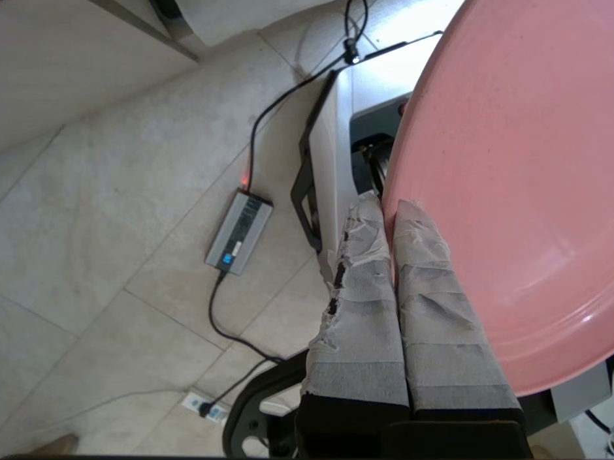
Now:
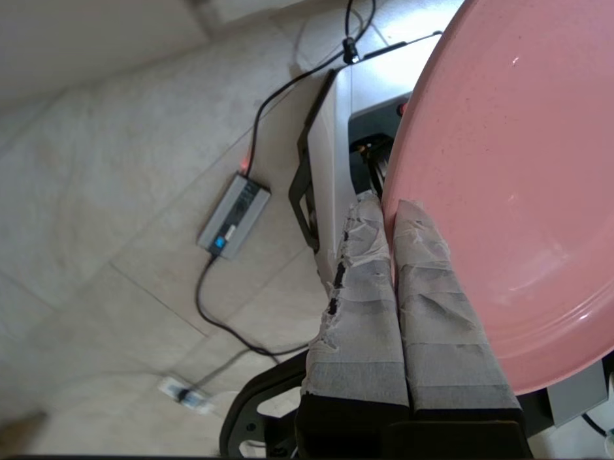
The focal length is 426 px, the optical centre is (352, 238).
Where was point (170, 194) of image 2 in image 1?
[175, 216]
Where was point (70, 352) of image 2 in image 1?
[94, 376]
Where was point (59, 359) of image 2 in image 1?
[84, 384]
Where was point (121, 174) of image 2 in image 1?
[126, 201]
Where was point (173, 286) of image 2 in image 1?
[186, 305]
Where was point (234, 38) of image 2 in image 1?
[223, 57]
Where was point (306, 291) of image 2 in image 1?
[316, 299]
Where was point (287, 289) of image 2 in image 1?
[298, 298]
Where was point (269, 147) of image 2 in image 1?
[267, 161]
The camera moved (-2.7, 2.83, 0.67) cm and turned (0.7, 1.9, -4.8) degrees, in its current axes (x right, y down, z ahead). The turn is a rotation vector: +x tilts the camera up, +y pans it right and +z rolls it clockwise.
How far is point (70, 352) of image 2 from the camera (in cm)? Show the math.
In image 1: (94, 376)
Lens distortion: small
Corrected for the turn = (94, 376) rotated by (-0.7, -1.9, 4.8) degrees = (62, 362)
Disparity in y = 362 - 352 = 10 px
Pixels from centre = 362 - 238 = 124 px
Depth = (focal length · move down - pixels from centre · move ahead) / disparity = (426 · 2.83 - 124 · 0.67) / 10 = (1205.58 - 83.08) / 10 = 1122.5 / 10 = 112.2 cm
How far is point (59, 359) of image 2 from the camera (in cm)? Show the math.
In image 1: (84, 384)
Lens distortion: small
Corrected for the turn = (84, 384) rotated by (-0.7, -1.9, 4.8) degrees = (51, 369)
Disparity in y = 369 - 359 = 10 px
Pixels from centre = 369 - 238 = 131 px
Depth = (focal length · move down - pixels from centre · move ahead) / disparity = (426 · 2.83 - 131 · 0.67) / 10 = (1205.58 - 87.77) / 10 = 1117.81 / 10 = 111.8 cm
